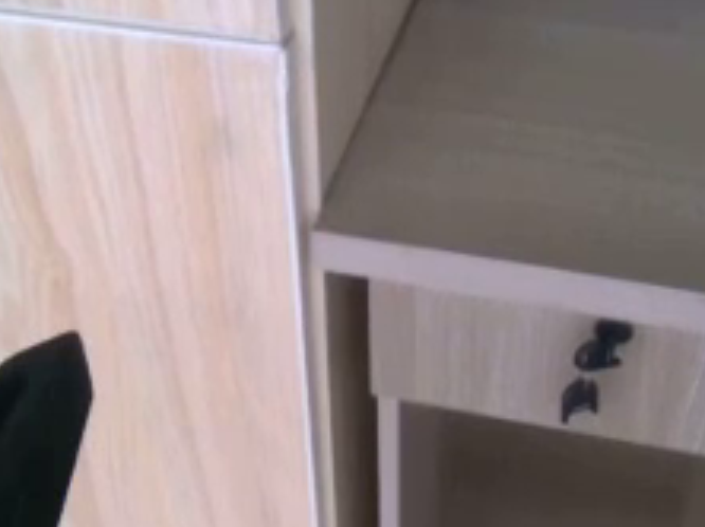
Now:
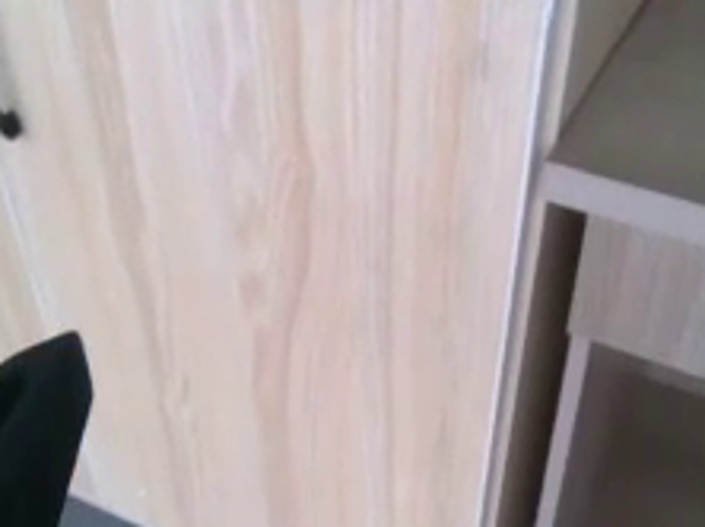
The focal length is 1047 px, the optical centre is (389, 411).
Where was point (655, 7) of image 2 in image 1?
[409, 41]
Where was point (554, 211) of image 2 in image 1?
[332, 279]
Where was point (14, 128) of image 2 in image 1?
out of view
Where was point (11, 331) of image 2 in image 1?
out of view
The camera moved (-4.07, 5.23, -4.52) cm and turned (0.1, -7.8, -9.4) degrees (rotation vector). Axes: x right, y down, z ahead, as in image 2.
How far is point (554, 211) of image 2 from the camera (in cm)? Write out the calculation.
Same point in image 1: (332, 279)
Lens distortion: small
With the camera's turn undone = (332, 279) rotated by (-0.1, 7.8, 9.4) degrees = (496, 285)
Shift in y = 285 − 211 = 74 px
Pixels from centre = 285 − 411 = -126 px
Depth = (focal length × move down − pixels from centre × move ahead) / shift = (1047 × 5.23 − (-126) × (-4.52)) / 74 = (5475.81 − 569.52) / 74 = 4906.29 / 74 = 66.3 cm
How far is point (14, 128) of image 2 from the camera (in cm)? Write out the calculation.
Same point in image 1: out of view, so can't triangulate
Depth by eye ≈ 79.6 cm
